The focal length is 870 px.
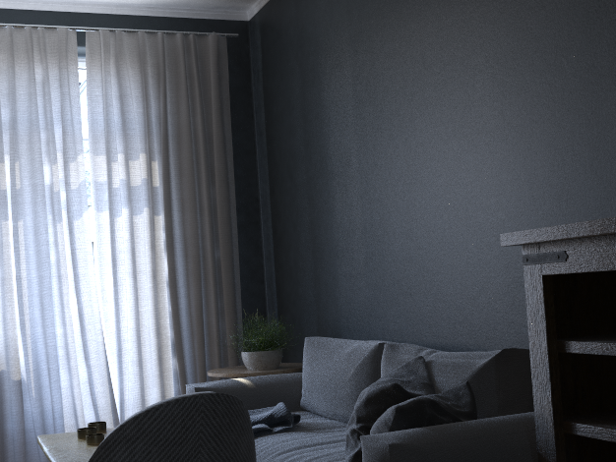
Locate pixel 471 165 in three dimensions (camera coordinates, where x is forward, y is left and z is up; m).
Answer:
(3.62, -0.67, 0.27)

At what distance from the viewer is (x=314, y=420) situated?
4.14 metres

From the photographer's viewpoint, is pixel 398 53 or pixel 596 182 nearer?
pixel 596 182

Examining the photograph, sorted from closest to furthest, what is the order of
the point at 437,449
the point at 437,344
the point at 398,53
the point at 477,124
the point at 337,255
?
the point at 437,449 → the point at 477,124 → the point at 437,344 → the point at 398,53 → the point at 337,255

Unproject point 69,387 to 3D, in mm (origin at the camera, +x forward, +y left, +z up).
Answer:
(5228, 1449, -953)

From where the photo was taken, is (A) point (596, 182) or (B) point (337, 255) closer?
(A) point (596, 182)

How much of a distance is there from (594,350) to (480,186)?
1282mm

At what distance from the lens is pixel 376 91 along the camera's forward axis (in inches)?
173

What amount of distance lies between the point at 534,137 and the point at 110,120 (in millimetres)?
3067

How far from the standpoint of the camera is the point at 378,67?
4.35 meters

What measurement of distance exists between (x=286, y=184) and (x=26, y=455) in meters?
2.30

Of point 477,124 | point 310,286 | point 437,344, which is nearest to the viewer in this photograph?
point 477,124

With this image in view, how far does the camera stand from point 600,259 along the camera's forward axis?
2313mm

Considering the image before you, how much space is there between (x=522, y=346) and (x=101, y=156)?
10.3 feet

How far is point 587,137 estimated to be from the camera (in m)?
2.97

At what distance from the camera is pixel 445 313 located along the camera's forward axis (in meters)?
3.84

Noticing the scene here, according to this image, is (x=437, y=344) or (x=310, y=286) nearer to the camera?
(x=437, y=344)

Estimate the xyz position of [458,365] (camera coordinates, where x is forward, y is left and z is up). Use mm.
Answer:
(3163, -543, -487)

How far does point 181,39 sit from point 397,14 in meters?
1.99

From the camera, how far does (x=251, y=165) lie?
19.8 feet

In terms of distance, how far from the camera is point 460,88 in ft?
12.1

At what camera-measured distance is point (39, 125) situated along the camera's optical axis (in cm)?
534

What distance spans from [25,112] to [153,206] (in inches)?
38.0
